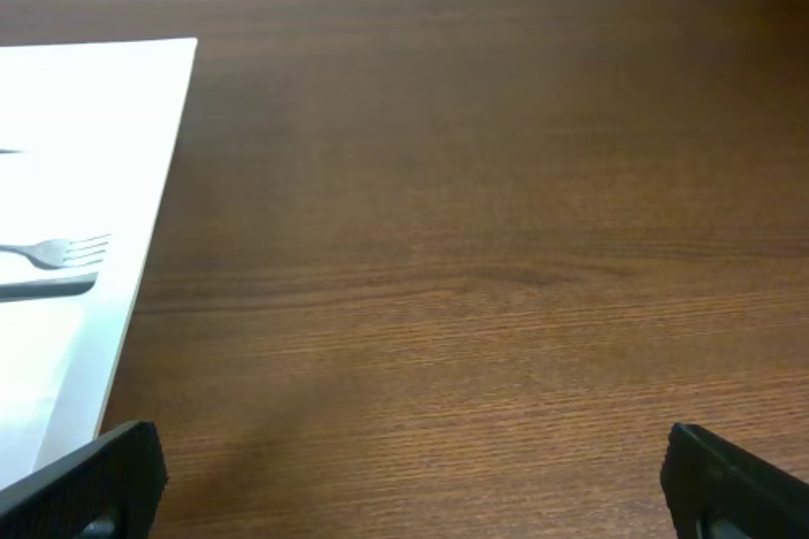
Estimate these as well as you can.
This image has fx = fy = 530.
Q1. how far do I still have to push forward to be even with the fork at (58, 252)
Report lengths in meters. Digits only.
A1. 0.190

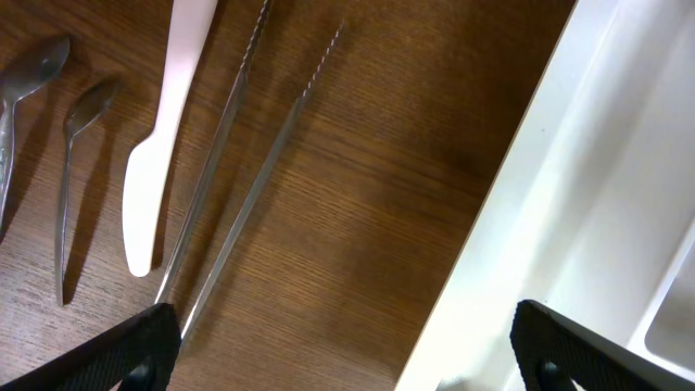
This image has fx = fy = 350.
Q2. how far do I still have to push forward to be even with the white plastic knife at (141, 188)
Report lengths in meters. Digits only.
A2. 0.107

